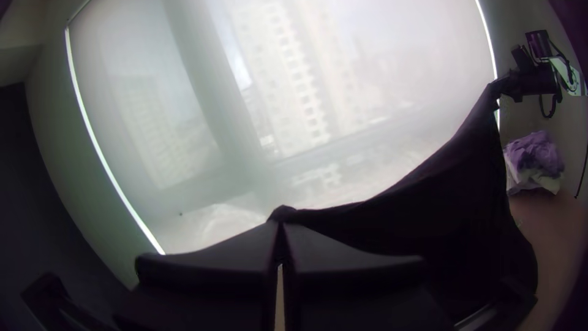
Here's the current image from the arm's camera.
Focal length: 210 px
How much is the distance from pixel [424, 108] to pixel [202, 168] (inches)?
35.0 inches

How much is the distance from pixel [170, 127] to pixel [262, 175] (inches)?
14.4 inches

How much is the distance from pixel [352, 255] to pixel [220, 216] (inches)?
30.5 inches

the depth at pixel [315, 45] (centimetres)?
58.7 centimetres

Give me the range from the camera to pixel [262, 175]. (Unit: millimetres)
737 millimetres

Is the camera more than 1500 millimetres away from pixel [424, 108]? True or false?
false

